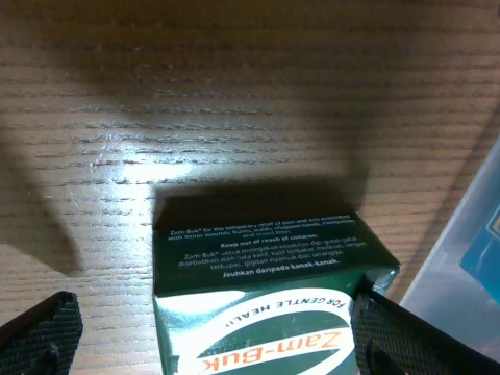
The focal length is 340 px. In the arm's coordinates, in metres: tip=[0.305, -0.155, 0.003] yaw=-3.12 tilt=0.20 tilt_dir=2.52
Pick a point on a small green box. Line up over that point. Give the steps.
Small green box: pixel (257, 280)
Where the gripper would land: (203, 308)
Offset right in the image ~ 0.011 m
Offset up in the image ~ 0.018 m
Image right, in the arm's axes = (cos(yaw), sin(yaw)) = (cos(-3.12), sin(-3.12)) = (-1.000, -0.022)
Image up, in the arm's axes = (-sin(yaw), cos(yaw)) = (0.022, -1.000)
Move = offset right * image right + offset up * image up = 0.011 * (-1.000, -0.022) + 0.018 * (0.022, -1.000) = (-0.011, -0.018) m
Target = tip + move = (0.305, -0.155) + (-0.011, -0.018) = (0.294, -0.173) m
Distance to move = sqrt((-0.011)**2 + (-0.018)**2) = 0.021 m
Already lined up (within 0.02 m)? 0.021 >= 0.02, so no
